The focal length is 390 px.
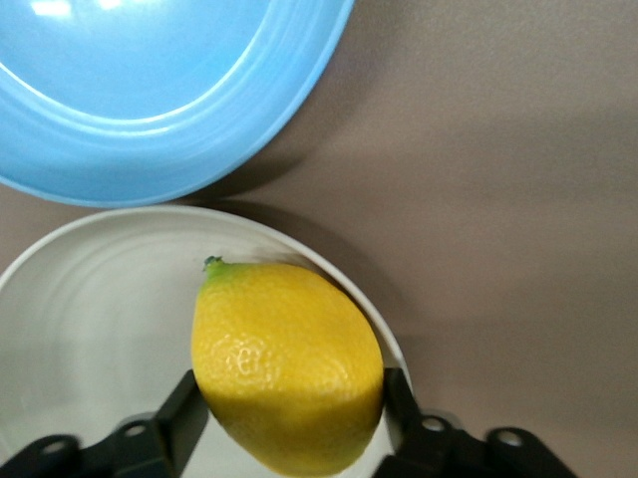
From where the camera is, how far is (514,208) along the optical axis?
0.487 feet

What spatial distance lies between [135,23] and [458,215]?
14.1 centimetres

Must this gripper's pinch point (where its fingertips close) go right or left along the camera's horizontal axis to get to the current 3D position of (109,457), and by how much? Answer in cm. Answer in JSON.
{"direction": "left", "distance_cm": 4.4}

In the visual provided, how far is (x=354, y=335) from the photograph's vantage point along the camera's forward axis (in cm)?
13.2

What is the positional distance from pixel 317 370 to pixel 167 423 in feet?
0.163

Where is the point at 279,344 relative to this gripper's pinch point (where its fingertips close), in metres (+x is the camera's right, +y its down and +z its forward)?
(-0.002, -0.027, -0.043)

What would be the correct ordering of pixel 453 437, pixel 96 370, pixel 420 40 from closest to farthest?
pixel 453 437 → pixel 420 40 → pixel 96 370

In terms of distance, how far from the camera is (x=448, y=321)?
0.559 feet

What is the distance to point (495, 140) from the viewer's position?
14.1 cm

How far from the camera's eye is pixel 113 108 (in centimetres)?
14.9

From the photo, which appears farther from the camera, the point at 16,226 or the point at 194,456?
the point at 194,456

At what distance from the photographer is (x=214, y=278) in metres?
0.140

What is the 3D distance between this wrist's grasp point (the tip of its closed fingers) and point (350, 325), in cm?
4.8

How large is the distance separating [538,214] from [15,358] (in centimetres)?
24.0

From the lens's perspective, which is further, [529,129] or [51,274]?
[51,274]

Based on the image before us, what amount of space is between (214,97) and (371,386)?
0.117m

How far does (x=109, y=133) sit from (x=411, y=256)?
0.131 meters

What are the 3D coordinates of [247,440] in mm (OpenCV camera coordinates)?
(-25, 67, 128)

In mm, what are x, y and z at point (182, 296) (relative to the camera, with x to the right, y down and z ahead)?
(-65, 26, 179)

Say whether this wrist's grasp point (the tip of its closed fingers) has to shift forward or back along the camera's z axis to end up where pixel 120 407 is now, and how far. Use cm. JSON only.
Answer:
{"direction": "forward", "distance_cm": 4.3}

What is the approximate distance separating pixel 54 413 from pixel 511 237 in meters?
0.236

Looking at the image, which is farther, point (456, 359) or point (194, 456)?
point (194, 456)

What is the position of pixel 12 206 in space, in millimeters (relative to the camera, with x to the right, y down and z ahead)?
(-147, -16, 181)

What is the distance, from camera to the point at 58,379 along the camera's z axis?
0.194m

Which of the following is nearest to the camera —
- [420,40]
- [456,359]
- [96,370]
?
[420,40]

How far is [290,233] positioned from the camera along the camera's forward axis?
0.166 meters

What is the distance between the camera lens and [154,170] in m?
0.144
